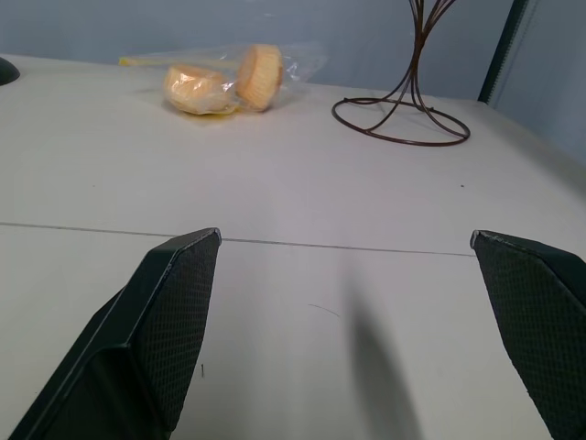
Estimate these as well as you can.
**Let me know the depth of point column 387, row 426.
1. 26.2 centimetres 2. 37.8 centimetres 3. 18.2 centimetres 4. 12.7 centimetres**
4.

**distance from camera to point column 179, row 109?
1. 38.5 centimetres 2. 26.9 centimetres 3. 18.8 centimetres**
1.

**Which object, point column 305, row 313 or point column 400, row 266, has more distance to the camera?
1. point column 400, row 266 2. point column 305, row 313**
1.

